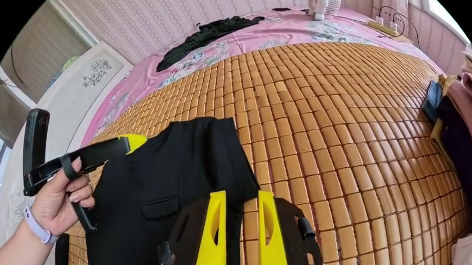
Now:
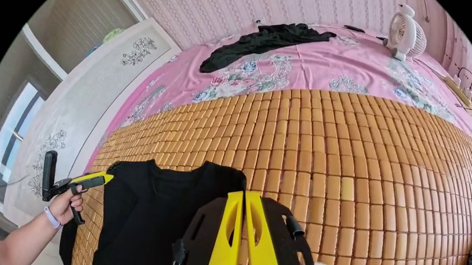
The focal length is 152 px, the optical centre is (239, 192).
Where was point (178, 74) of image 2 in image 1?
[138, 81]
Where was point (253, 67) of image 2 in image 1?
[201, 54]
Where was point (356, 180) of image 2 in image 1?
[286, 82]
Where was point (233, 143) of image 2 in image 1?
[195, 95]
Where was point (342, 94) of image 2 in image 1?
[268, 49]
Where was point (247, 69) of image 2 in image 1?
[196, 57]
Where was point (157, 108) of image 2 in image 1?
[127, 106]
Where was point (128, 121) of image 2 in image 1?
[101, 129]
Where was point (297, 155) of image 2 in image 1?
[241, 83]
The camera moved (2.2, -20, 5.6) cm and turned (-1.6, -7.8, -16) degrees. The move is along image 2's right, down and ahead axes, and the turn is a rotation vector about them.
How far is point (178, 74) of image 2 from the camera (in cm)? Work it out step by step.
Match in image 1: (138, 81)
Lens distortion: too large to triangulate
Estimated depth ≈ 70.1 cm
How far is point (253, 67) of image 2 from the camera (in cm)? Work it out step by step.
Match in image 1: (201, 54)
Lens distortion: too large to triangulate
Estimated depth ≈ 45.2 cm
